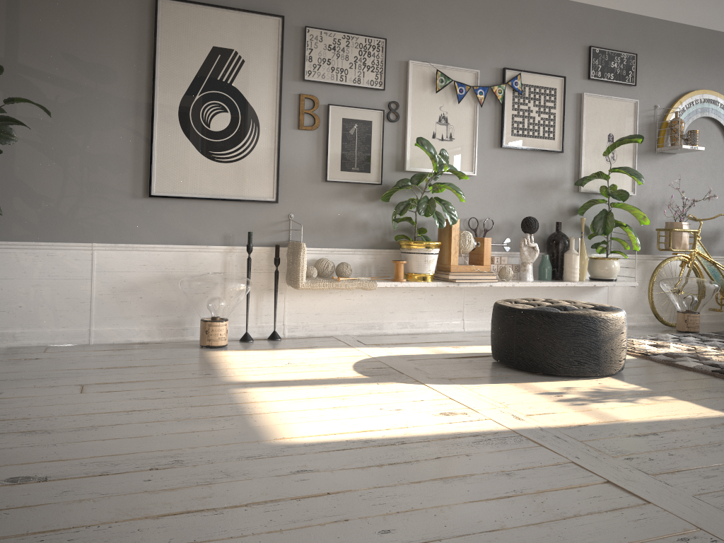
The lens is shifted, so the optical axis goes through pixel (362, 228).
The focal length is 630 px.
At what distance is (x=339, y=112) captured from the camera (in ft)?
14.0

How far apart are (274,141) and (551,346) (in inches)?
84.3

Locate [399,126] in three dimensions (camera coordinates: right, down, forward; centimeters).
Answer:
(27, -73, 447)

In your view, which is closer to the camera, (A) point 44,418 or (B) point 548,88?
(A) point 44,418

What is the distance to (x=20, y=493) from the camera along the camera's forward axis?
5.43 ft

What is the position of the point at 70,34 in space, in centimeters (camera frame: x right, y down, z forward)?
(-172, -114, 368)

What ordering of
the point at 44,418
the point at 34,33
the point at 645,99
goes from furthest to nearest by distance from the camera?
the point at 645,99 → the point at 34,33 → the point at 44,418

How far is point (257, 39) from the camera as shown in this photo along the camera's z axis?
4.07m

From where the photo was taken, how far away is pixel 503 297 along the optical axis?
4.80m

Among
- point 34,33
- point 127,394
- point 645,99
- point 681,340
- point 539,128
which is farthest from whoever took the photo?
point 645,99

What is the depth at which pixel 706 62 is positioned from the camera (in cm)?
557

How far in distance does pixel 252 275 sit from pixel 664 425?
8.38 feet

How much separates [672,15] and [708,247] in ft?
6.80

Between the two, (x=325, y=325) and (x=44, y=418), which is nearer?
(x=44, y=418)

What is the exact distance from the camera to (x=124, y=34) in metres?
3.79

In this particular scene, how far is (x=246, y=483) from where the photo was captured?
5.77ft

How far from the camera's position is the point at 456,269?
171 inches

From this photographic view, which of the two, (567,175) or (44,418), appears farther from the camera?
(567,175)

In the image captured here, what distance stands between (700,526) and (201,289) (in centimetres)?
267

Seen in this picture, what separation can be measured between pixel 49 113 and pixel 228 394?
162cm

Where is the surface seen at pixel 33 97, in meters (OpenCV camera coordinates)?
(-1.90, -0.76, 3.61)

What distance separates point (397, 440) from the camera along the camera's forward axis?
85.3 inches

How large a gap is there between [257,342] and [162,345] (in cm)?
57
